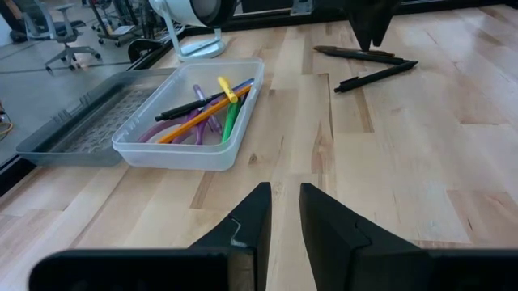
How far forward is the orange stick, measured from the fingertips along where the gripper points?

20.7 cm.

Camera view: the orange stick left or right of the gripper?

Left.

